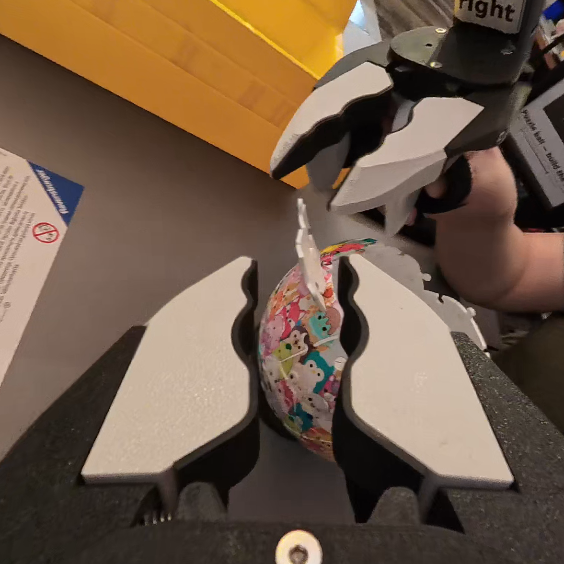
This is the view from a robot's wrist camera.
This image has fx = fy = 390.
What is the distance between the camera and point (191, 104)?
0.271 m
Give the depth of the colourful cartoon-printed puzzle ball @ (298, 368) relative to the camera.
0.178 m
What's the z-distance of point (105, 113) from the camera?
0.262 m
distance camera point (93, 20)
0.223 m
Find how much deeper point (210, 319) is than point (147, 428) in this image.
0.027 m
